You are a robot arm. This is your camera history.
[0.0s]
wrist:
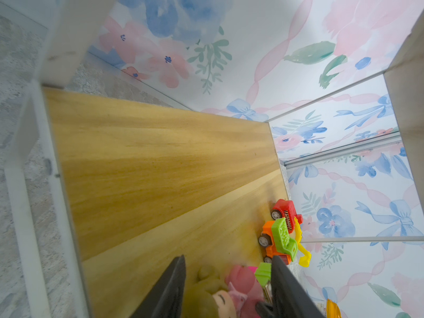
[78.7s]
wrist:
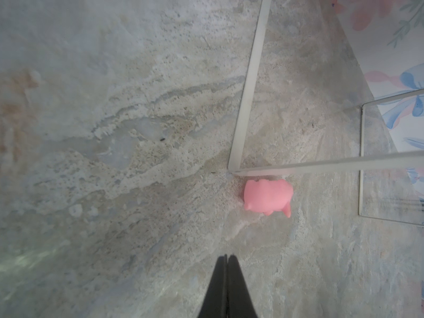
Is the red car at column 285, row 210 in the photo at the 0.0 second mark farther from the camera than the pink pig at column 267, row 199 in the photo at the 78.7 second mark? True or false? true
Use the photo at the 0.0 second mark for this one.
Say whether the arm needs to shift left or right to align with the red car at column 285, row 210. right
